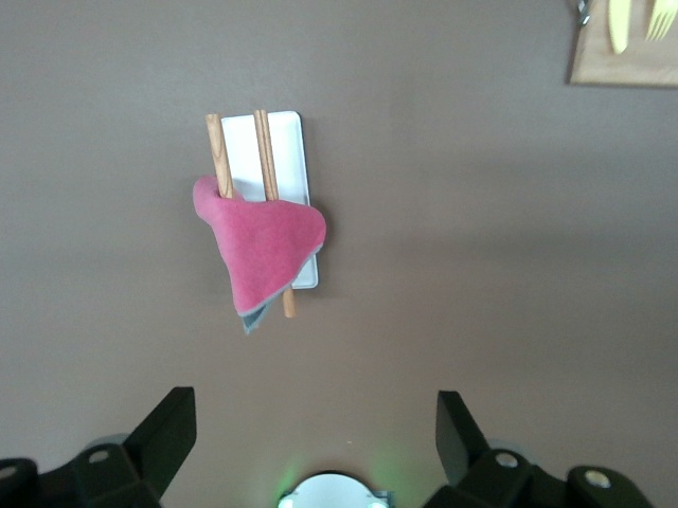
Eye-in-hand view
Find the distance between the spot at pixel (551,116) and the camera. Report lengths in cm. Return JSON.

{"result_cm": 51.0}

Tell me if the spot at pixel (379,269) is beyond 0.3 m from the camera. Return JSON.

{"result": true}

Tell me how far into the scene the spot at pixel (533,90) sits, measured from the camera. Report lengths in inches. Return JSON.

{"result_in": 19.7}

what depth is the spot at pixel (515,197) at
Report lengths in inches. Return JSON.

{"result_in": 21.4}

